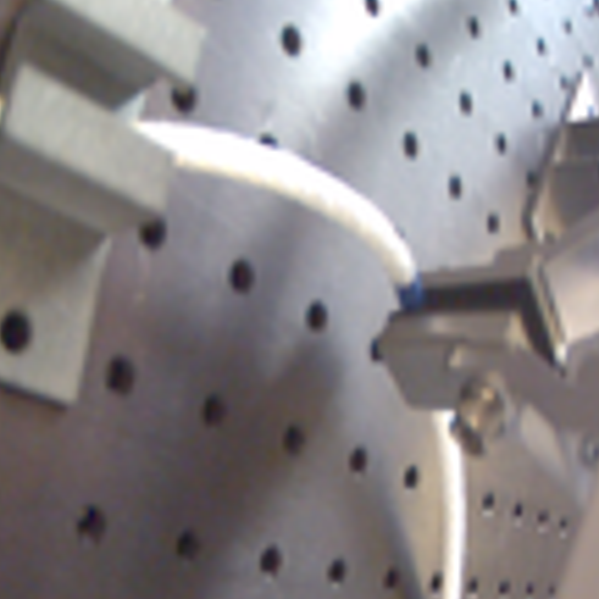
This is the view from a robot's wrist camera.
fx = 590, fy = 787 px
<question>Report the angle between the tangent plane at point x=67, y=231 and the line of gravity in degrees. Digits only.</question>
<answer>88</answer>
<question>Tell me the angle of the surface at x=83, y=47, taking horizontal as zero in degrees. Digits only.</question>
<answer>83</answer>
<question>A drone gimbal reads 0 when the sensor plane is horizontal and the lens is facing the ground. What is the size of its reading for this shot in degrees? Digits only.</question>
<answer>39</answer>
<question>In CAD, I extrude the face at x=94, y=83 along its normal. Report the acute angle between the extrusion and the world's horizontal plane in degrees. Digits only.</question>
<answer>55</answer>
